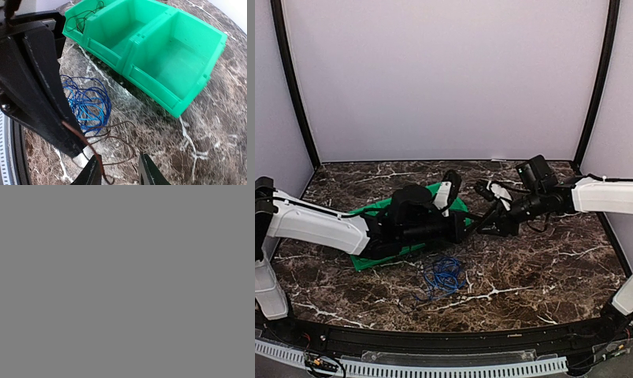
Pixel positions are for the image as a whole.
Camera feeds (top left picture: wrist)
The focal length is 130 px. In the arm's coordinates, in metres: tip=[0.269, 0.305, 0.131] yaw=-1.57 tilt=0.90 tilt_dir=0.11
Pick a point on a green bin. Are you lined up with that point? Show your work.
Green bin: at (173, 100)
Where the gripper would land if lowered straight down: (130, 155)
Gap right in the picture ≈ 0.068 m
Gap up in the picture ≈ 0.076 m
Picture right, in the arm's axes = (cos(yaw), sin(yaw)) = (cos(-1.57), sin(-1.57)) = (0.001, -1.000)
Picture up, in the arm's axes = (-sin(yaw), cos(yaw)) = (1.000, 0.001)
Move = gap right × picture right + gap up × picture up = 0.068 × (0.001, -1.000) + 0.076 × (1.000, 0.001) = (0.076, -0.068) m
Goal = tip + move = (0.269, 0.305) + (0.076, -0.068) = (0.345, 0.237) m
Distance to move = √(0.076² + (-0.068)²) = 0.102 m
Lined up (within 0.02 m)? 0.102 ≥ 0.02, so no
